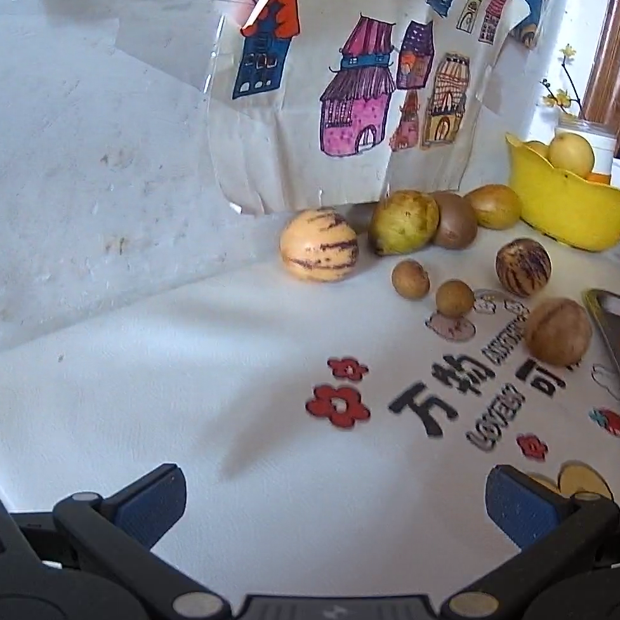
**Is the width of the striped fruit at 318,247 over 0.1 metres?
[A] No
[B] Yes**
A

**To sit in the horizontal centre of the image, should the small round brown fruit at 410,279 move right or left?
[A] left
[B] right**
A

